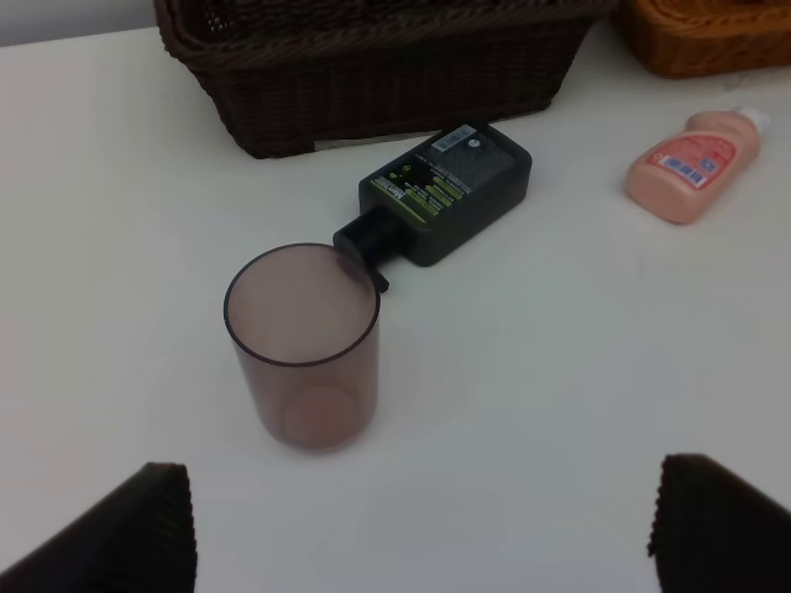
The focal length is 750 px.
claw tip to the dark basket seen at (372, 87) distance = 41.0 cm
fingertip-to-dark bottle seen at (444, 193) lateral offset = Right by 2.4 cm
